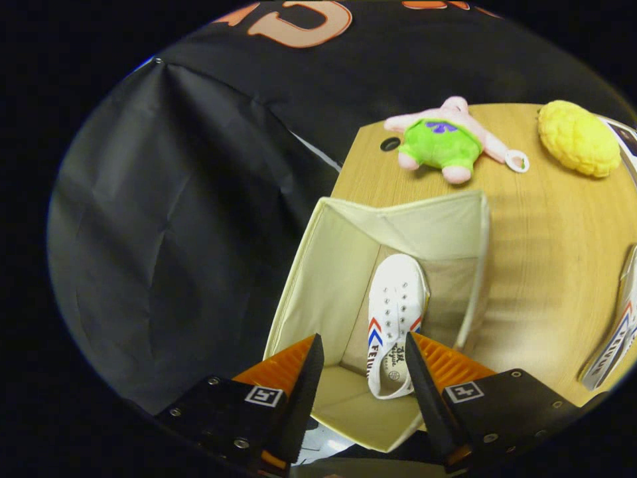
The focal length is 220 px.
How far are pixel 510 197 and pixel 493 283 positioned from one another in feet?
0.41

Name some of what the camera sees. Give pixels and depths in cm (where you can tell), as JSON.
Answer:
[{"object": "table", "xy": [549, 265]}, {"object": "round cushion", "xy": [578, 137]}, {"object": "white shoe", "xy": [396, 312]}, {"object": "square black-and-white marker", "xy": [263, 395], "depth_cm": 6.1}, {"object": "plush toy", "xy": [442, 139]}, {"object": "storage box", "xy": [329, 265]}]

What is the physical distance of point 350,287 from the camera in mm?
291

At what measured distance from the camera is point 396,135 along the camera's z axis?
0.40m

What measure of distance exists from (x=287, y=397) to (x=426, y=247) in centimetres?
22.7

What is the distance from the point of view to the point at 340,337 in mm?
287

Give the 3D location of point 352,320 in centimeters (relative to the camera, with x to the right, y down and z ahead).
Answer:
(4.6, 13.9, 29.7)

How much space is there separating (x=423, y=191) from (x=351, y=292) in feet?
0.66

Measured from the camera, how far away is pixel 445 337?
19.4 centimetres

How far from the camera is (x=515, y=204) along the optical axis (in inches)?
7.00

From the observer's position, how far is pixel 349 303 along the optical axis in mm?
291

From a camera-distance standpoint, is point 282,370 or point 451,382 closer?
point 451,382

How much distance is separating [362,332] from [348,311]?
45mm

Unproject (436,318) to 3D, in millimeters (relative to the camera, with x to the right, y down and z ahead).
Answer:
(136, 110, 214)

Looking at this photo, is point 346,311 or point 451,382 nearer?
point 451,382

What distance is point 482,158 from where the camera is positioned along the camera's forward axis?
0.745ft

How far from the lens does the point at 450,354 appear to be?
83mm
